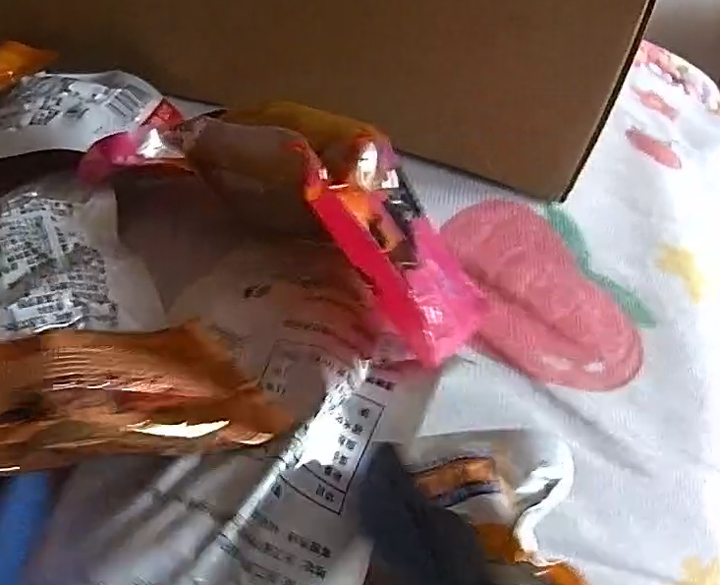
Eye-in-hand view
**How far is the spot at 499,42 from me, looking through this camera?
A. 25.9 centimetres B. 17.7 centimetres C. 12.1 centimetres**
B

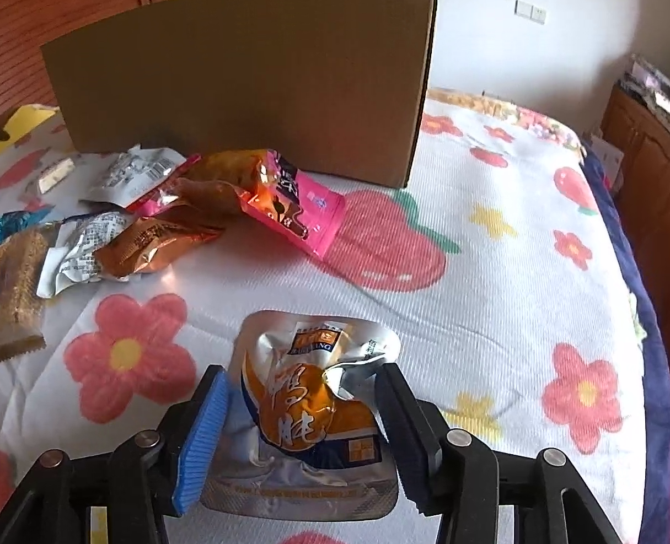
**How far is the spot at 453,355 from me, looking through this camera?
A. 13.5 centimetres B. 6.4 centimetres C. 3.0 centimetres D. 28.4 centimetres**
A

